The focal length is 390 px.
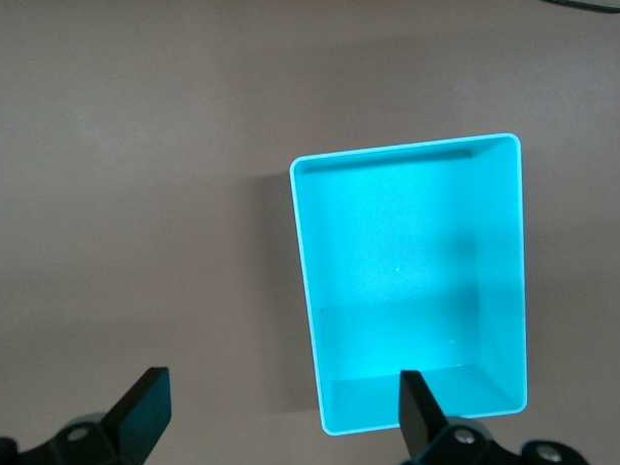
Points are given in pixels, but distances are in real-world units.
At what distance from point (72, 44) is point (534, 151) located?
595 mm

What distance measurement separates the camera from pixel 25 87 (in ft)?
1.595

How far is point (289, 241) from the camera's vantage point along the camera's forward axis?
0.514 metres

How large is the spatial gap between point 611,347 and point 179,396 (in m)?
0.607

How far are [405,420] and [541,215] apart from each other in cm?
47.2

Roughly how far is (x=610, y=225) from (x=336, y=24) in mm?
445

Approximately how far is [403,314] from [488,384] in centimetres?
13.4

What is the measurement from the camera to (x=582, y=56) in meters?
0.485

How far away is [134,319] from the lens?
0.527 meters

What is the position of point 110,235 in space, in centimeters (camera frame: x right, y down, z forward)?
(-26.0, 0.3, 51.2)

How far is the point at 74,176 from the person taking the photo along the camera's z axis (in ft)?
1.644

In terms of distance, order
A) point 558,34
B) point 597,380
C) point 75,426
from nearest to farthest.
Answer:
point 75,426
point 558,34
point 597,380

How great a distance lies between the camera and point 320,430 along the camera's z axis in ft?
1.806

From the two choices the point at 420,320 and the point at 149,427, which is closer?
the point at 149,427

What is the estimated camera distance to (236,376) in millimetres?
539

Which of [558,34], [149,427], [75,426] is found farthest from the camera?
[558,34]

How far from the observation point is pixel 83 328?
52.8 centimetres

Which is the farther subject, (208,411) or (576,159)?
(208,411)

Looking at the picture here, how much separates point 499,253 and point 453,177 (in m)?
0.112

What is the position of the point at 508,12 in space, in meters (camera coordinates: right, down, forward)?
(0.244, -0.271, 0.478)

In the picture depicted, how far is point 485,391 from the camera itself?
47.3cm

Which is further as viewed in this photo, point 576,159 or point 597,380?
point 597,380

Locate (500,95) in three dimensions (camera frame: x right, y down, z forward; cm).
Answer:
(24.1, -17.4, 49.1)
